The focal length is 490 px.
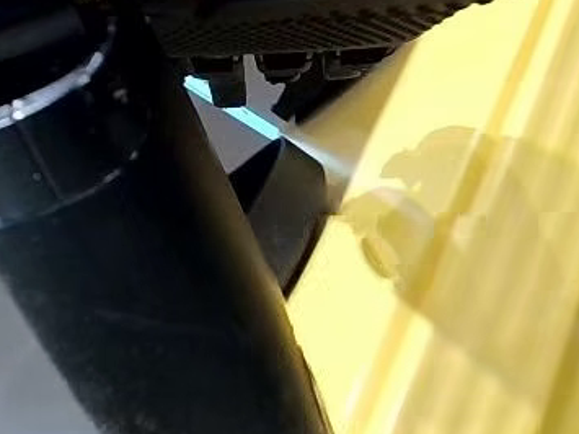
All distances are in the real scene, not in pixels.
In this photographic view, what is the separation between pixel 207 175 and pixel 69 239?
18 millimetres

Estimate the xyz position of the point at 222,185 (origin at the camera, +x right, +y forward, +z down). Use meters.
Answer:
(-0.009, 0.063, -0.004)

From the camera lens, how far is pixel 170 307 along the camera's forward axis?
0.190 ft

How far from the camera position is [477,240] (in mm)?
163

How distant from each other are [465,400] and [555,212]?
0.233ft

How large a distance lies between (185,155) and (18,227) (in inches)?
0.79

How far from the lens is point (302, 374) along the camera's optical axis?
0.246 feet

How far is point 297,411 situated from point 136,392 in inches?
0.94

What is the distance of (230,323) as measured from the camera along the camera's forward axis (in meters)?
0.062

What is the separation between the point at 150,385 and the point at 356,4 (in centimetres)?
5.5

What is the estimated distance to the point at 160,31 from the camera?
67 mm

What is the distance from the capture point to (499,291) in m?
0.166

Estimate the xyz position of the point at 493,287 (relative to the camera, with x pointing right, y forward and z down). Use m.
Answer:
(0.062, 0.164, 0.022)

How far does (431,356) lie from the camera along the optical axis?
0.151 m

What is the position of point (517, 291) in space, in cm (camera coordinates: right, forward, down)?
(7.1, 17.0, 2.3)

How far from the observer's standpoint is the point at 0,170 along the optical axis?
0.157 ft

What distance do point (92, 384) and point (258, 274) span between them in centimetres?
2.5

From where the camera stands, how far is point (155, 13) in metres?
0.061
